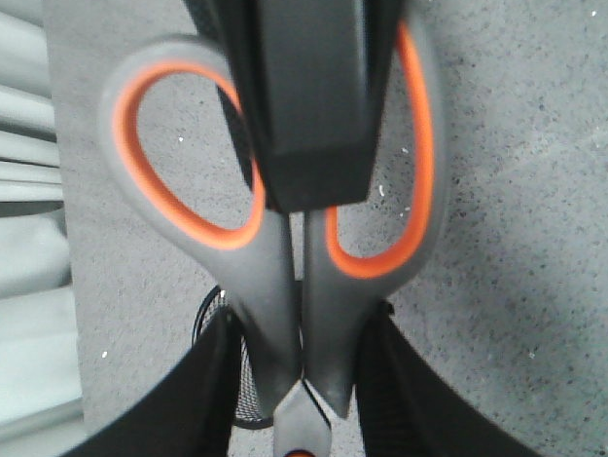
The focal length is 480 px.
If I drew a straight line from the point at (384, 113) to the point at (568, 342), how long would it be? Use millimeters. Reply in plain English. About 190mm, straight-line.
Say whether the point at (17, 45) is located less than 500mm from the camera that shot this. No
Could you work out the distance between the point at (121, 159) and the point at (408, 309)? Use millimeters. Reply in plain English. Approximately 267mm.
In this photo, does the point at (121, 159) lie less than 80mm from the point the shot was taken from? No
Quick sanity check: the point at (568, 342) more than 600mm out from the camera? No
